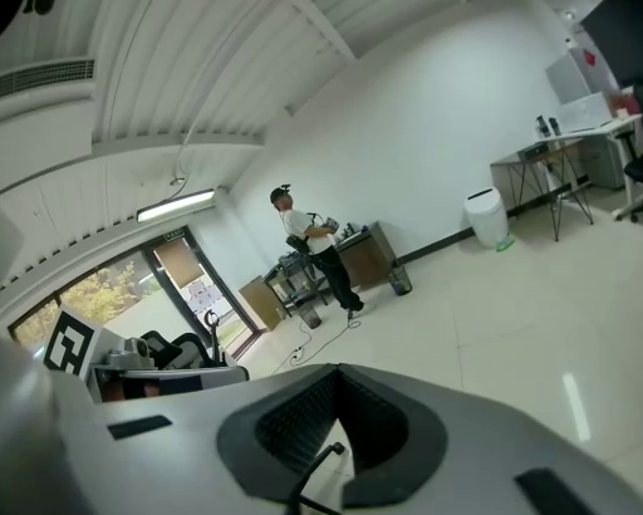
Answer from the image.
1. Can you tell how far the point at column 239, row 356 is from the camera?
3.08 metres
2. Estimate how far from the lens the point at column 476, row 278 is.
1.36 metres
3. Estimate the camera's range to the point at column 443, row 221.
2.15 metres
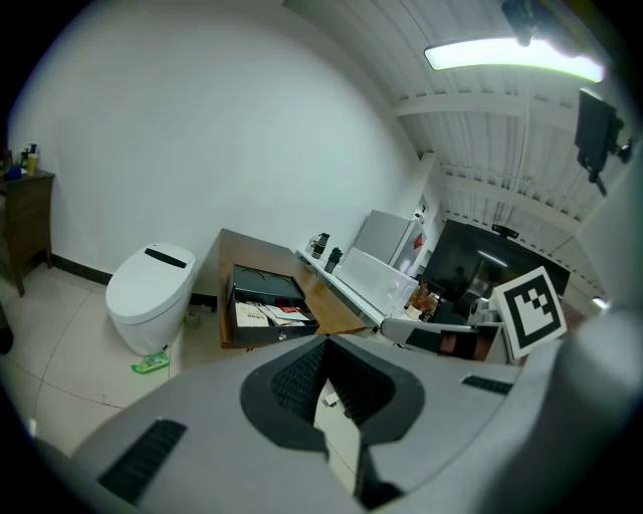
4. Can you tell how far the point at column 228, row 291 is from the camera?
0.41 metres
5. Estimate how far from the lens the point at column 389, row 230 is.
1.43 metres
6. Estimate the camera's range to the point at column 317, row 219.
1.42 metres
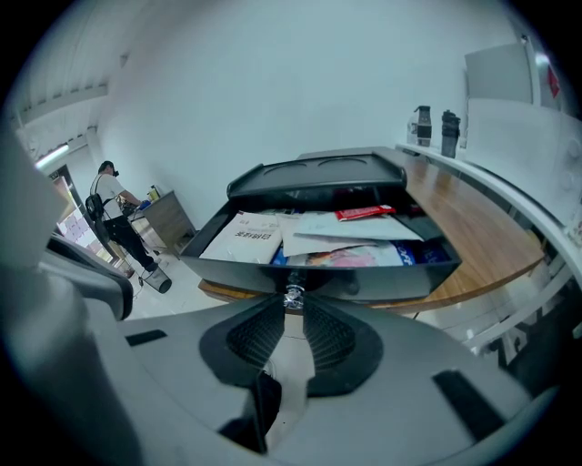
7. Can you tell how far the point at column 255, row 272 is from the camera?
0.11 metres
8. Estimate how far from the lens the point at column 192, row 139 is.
0.94 metres
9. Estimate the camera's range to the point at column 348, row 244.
0.12 metres
